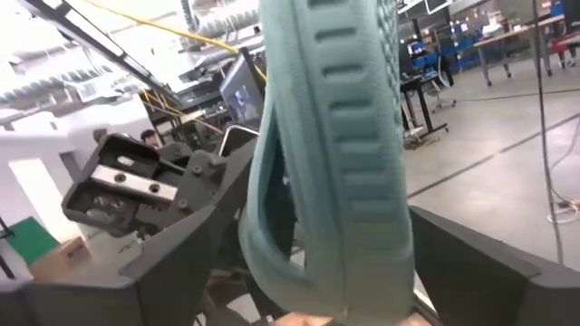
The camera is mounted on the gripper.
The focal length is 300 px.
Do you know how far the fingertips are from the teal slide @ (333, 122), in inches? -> I'd put it at 2.1 inches.
